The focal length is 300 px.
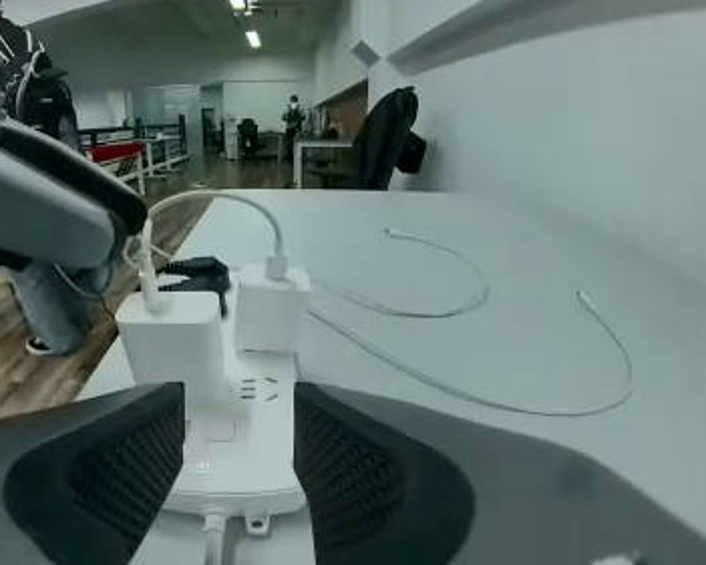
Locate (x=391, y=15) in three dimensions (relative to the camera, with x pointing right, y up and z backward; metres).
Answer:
(0.455, 2.013, -1.897)

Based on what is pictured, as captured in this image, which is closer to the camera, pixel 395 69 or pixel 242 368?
pixel 242 368

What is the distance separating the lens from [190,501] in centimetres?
11.9

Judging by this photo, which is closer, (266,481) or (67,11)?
(266,481)

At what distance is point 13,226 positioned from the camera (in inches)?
2.26

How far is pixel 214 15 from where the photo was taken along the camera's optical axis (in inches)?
135.69

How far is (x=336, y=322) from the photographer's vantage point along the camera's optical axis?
0.305 metres

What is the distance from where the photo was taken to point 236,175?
15.198 feet

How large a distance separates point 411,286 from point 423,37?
1910 millimetres

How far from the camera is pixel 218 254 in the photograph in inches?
16.50

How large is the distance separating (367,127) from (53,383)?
7.254 feet

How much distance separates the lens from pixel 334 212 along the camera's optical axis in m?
0.671

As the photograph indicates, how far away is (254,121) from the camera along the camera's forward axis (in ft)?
14.882

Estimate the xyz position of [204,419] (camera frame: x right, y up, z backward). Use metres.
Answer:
(-0.080, -0.082, -0.155)

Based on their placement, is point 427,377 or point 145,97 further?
point 145,97

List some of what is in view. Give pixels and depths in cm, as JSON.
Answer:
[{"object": "strip", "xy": [242, 421], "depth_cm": 16.1}]

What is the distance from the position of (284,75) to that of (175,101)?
6.446ft

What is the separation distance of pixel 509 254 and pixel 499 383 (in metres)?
0.342
